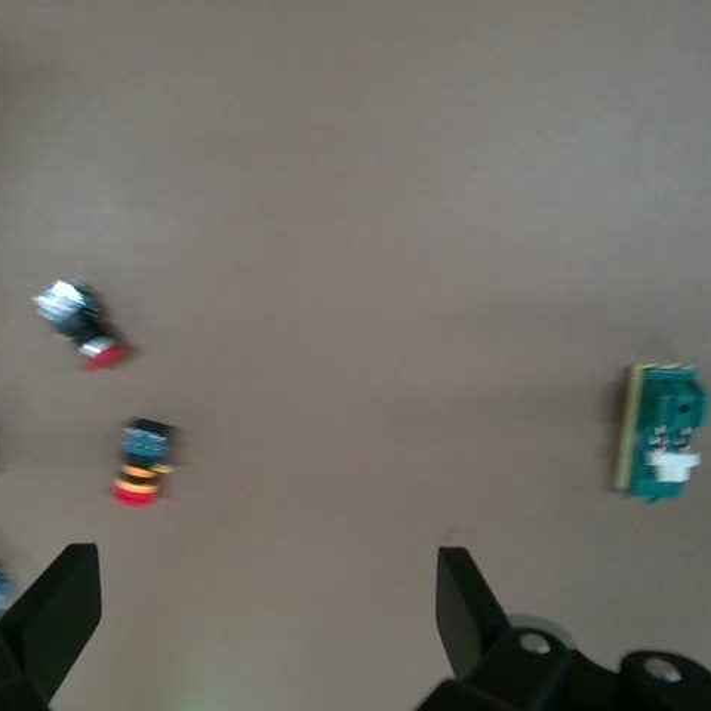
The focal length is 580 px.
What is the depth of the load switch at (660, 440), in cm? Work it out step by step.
Real size: about 12.6 cm
Edges: (652, 501), (671, 365)
Size in pixels = sqrt((671 - 652)^2 + (501 - 365)^2) = 137 px
Distance = focal length * real size / size in pixels = 580 * 12.6 / 137 = 53.3 cm
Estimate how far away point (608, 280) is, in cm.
51.5
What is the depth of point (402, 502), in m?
0.555
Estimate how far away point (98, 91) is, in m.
0.489
